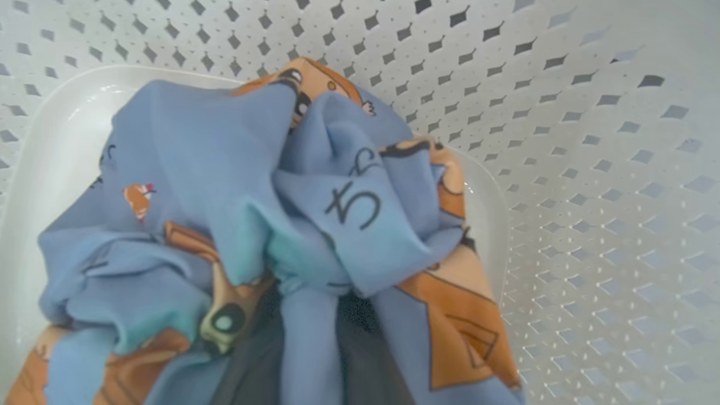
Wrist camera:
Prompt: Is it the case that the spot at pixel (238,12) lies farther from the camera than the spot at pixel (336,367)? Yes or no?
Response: yes

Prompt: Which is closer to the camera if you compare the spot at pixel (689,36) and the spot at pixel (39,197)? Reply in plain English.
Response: The spot at pixel (689,36) is closer to the camera.

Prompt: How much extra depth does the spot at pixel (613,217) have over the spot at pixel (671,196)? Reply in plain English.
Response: It's 2.1 cm deeper.

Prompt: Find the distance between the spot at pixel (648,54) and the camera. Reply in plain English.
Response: 11.4 cm from the camera.

